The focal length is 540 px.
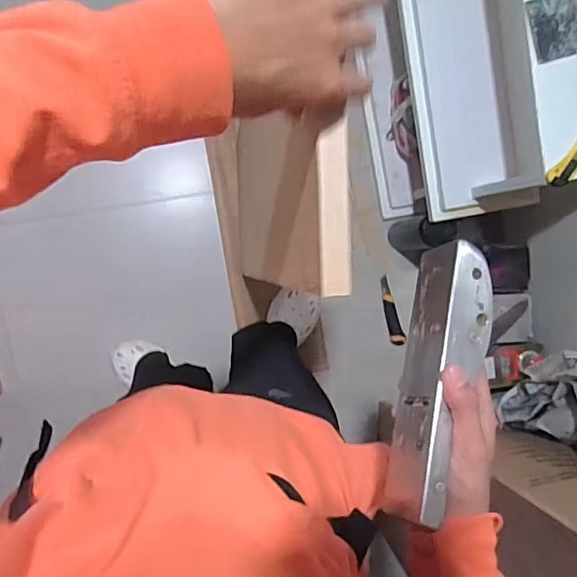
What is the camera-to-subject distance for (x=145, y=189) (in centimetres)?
131.4

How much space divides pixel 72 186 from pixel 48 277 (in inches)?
8.80

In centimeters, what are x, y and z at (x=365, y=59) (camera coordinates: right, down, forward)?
(18.9, -56.1, 133.3)

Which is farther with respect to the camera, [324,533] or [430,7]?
[430,7]

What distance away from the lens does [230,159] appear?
4.252 ft

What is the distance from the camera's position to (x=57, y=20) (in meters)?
0.22

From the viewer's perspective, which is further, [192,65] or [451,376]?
[451,376]

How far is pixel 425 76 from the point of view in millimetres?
1097

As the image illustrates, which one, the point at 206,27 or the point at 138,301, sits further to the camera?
the point at 138,301

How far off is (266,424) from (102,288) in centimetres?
93.1

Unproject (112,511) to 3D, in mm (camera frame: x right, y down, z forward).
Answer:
(-107, 136, 332)

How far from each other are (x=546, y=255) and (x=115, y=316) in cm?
101.1

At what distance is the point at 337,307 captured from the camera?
1416 millimetres

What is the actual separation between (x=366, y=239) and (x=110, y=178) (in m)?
0.65

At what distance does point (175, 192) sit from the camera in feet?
4.34

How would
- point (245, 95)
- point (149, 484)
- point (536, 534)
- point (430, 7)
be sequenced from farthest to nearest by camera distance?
1. point (430, 7)
2. point (536, 534)
3. point (149, 484)
4. point (245, 95)

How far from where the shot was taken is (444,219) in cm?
112.3

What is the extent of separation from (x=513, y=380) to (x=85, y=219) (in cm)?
105.1

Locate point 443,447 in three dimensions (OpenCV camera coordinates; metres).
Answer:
(0.106, 0.109, 0.372)

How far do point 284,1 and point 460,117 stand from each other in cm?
90.4

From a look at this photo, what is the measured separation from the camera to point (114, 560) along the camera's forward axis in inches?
11.81

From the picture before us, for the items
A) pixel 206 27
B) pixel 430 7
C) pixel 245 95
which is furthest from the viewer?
pixel 430 7

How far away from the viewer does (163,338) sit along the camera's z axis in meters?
1.35
